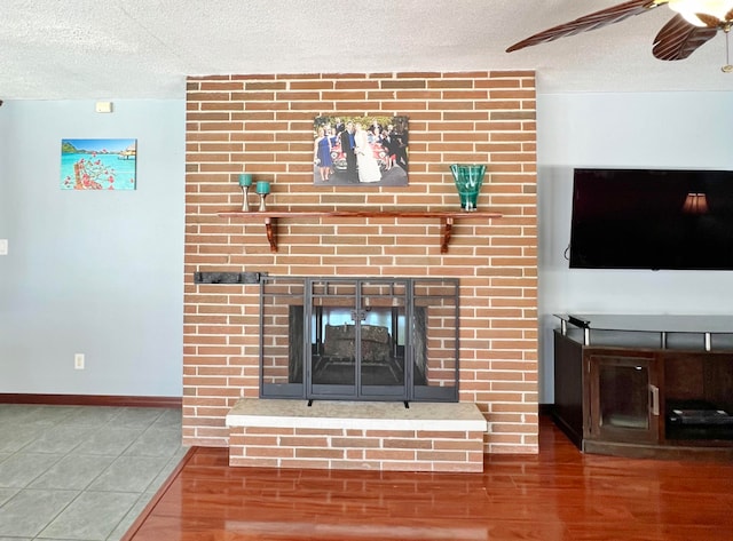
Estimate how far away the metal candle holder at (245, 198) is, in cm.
254.5
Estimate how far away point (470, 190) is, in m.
2.457
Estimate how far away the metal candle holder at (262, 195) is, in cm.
248.8
